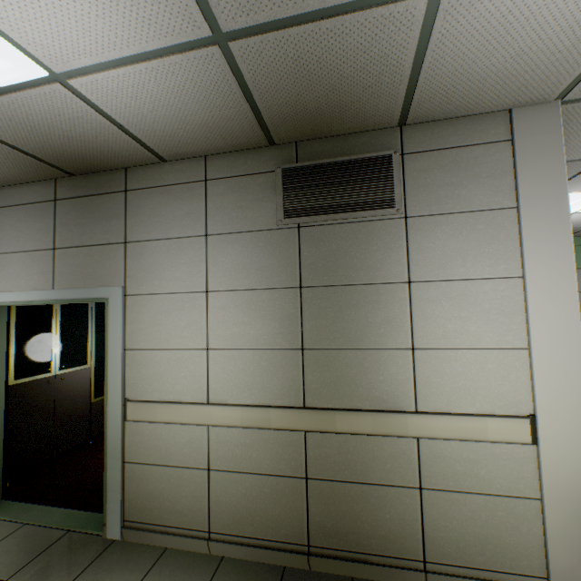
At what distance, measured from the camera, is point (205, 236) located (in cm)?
252

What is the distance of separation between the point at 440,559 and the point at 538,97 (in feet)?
10.5

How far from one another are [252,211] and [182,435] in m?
1.99

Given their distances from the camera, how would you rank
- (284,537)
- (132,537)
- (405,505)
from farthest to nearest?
(132,537), (284,537), (405,505)

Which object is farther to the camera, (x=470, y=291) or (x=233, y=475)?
(x=233, y=475)

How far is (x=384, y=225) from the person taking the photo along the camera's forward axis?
7.23 ft

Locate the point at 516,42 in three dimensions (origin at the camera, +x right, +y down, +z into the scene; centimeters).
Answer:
(118, -130, 152)

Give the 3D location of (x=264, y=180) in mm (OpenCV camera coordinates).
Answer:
(-216, -923, 2430)

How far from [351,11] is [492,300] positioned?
189 cm

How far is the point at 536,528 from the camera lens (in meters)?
1.90

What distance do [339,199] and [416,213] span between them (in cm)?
58

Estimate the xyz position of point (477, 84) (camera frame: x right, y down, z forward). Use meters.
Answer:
(1.16, -1.28, 1.80)

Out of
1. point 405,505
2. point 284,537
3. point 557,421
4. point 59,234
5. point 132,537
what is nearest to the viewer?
point 557,421

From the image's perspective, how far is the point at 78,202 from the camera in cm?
282

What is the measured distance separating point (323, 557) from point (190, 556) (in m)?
1.06

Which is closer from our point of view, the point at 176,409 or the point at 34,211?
the point at 176,409

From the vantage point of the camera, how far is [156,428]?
2.51 m

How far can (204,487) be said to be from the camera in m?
2.39

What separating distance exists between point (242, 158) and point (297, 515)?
2897 mm

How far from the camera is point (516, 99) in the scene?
1944 mm

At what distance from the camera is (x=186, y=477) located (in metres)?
2.43

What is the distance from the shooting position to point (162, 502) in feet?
8.08

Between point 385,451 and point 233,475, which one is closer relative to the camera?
point 385,451
